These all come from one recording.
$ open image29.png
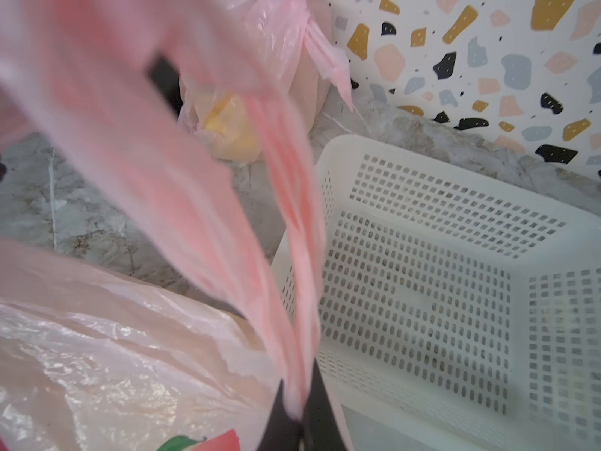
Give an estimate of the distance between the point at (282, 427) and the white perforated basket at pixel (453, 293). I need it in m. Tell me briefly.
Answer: Roughly 0.355 m.
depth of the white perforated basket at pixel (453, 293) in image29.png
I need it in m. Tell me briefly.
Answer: It's about 0.344 m away.
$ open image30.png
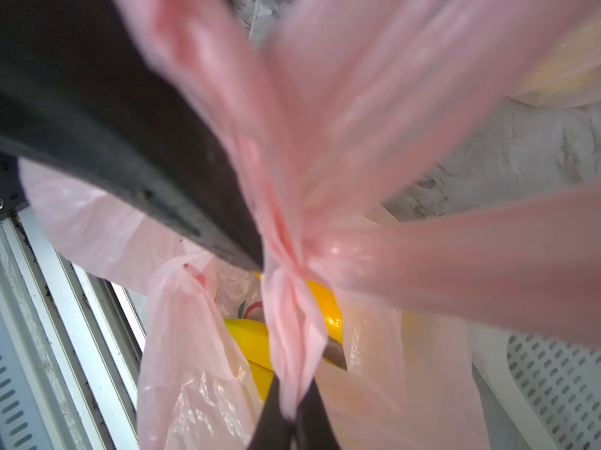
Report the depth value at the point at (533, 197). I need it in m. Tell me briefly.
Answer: The camera is 0.298 m from the point at (533, 197).
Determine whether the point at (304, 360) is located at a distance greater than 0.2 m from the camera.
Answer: no
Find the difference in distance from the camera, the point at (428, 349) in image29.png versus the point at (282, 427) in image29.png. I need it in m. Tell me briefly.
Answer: The point at (428, 349) in image29.png is 0.256 m farther back.
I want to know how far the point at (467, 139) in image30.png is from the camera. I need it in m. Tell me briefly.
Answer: 0.302 m.
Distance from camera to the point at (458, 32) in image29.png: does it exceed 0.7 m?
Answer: no
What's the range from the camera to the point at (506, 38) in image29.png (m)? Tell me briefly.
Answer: That's 0.354 m.
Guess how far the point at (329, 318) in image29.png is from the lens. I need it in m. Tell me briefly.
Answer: 0.330 m from the camera.
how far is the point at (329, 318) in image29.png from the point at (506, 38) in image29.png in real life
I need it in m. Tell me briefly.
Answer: That's roughly 0.442 m.
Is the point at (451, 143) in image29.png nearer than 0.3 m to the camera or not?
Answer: no
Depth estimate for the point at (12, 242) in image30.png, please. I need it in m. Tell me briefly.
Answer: Maybe 0.259 m.
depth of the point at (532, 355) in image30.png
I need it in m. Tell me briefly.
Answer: It's 0.268 m away.
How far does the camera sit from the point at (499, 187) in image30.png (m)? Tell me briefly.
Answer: Approximately 0.296 m.
